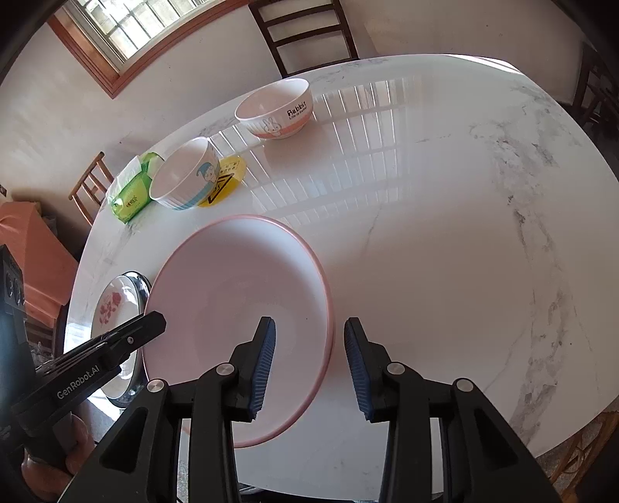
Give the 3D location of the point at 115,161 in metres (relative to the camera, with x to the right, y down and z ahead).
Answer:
(-1.248, -0.654, 1.056)

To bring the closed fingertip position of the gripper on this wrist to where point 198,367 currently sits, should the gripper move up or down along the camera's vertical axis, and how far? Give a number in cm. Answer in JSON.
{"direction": "down", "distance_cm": 4.7}

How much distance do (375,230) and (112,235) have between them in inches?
22.27

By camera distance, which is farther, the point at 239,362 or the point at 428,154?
the point at 428,154

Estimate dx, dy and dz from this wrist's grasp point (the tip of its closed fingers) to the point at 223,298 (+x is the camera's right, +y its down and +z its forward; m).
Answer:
(-0.067, -0.009, 0.048)

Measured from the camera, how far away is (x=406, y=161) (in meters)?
0.23

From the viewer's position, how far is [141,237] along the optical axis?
35.3 cm

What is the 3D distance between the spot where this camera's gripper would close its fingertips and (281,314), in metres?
0.04

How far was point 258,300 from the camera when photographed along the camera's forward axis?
174 mm

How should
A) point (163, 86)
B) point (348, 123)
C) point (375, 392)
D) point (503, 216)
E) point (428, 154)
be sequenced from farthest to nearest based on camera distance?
point (163, 86), point (348, 123), point (428, 154), point (503, 216), point (375, 392)

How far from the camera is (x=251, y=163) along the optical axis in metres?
0.32

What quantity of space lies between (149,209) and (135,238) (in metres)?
0.06

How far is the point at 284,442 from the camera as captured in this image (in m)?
0.16

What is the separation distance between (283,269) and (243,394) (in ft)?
0.32

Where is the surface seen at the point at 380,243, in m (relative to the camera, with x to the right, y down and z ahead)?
(0.065, -0.018, 0.207)

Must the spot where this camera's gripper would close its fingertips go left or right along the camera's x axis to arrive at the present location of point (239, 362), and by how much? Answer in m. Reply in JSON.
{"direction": "left", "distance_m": 0.027}

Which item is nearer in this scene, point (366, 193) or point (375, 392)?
point (375, 392)

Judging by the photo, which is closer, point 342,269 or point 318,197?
point 342,269

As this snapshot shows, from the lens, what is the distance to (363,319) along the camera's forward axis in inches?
7.31

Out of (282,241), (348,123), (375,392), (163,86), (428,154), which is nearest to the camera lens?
(375,392)

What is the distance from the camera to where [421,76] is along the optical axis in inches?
11.85

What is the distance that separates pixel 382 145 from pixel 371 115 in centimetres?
7.6

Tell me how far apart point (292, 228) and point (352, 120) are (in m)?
0.19

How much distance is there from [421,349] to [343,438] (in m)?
0.09

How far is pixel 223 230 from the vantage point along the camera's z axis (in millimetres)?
162

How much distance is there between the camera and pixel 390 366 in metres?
0.08

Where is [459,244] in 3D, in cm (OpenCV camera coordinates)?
(13.4, -1.7, 18.1)
